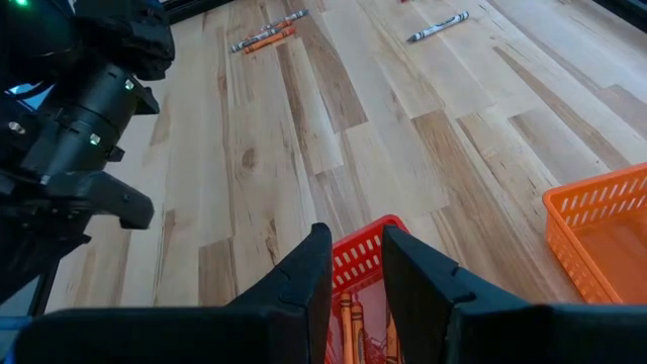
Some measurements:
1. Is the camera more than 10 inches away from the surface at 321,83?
Yes
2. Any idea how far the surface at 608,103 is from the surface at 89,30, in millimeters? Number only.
470
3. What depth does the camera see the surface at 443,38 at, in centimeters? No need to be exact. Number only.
44
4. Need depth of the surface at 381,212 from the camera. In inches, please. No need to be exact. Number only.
13
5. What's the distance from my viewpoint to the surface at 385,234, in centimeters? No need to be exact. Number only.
10
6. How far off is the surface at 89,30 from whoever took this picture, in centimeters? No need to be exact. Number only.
25
